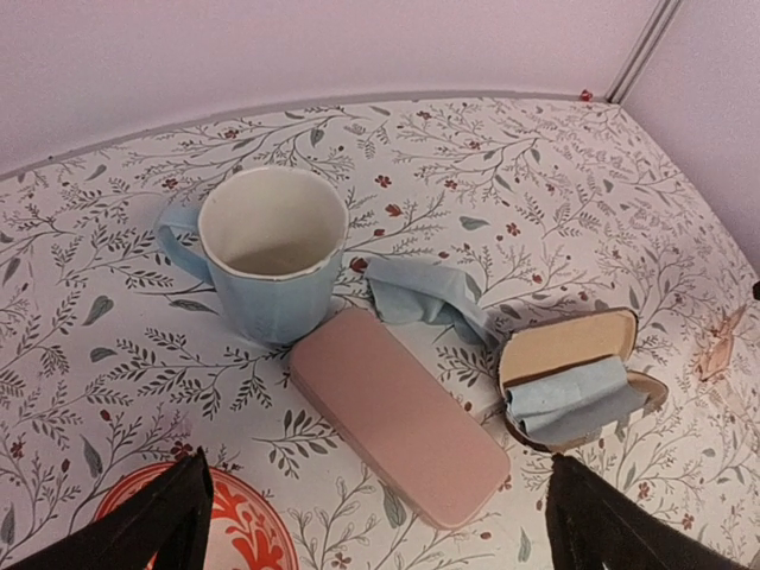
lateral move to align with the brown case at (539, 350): right by 12.4 centimeters
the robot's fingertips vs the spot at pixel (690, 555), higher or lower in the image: higher
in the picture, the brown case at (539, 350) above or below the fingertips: above
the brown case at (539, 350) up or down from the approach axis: down
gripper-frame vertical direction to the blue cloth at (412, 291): down
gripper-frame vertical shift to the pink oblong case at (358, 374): down by 7.9 centimeters
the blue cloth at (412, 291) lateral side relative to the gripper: right
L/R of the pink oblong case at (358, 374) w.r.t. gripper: left
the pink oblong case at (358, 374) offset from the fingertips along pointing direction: 14.3 centimeters
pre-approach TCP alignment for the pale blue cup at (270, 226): left by 7.1 centimeters; up by 0.7 centimeters
